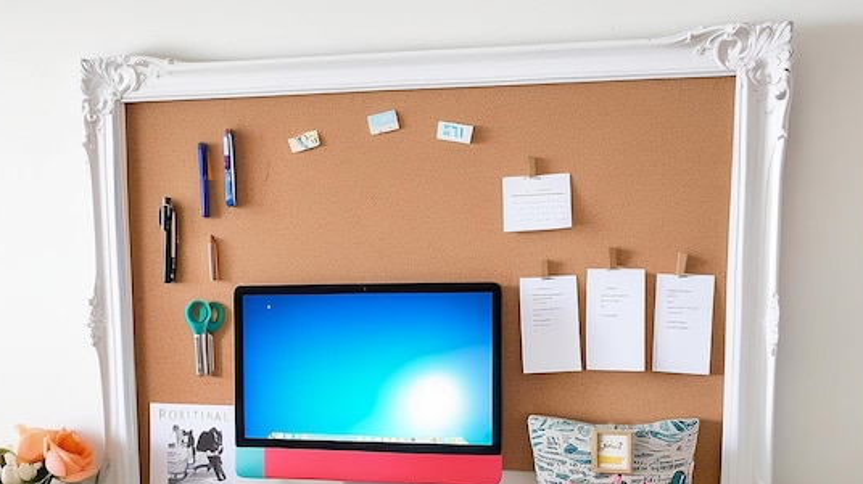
**Question:** what is distance of the white paper card @ (194,452) to the camera
Give it in feet. Reply in plain English.
**Answer:** Approximately 7.8 feet.

**Question:** Work out how far the white paper card @ (194,452) is from the desktop computer monitor @ (369,393). Give it in feet. Reply in plain English.
**Answer:** The distance is about 1.2 feet.

**Question:** I want to know how far the spot at pixel (517,97) is from the camera. Give it in feet. Reply in plain English.
**Answer:** The depth is 7.2 feet.

**Question:** At what distance from the camera does the spot at pixel (435,214) appear (feet)? Reply in plain English.
**Answer:** It's roughly 7.4 feet from the lens.

**Question:** How far is the desktop computer monitor from me, looking through this camera (feet)? Reply in plain English.
**Answer:** About 7.4 feet.

**Question:** Estimate depth: the spot at pixel (451,417). Give it in feet. Reply in plain English.
**Answer:** Close to 7.3 feet.

**Question:** Depth of the spot at pixel (416,327) from the viewer (feet)? Reply in plain English.
**Answer:** That's 7.3 feet.

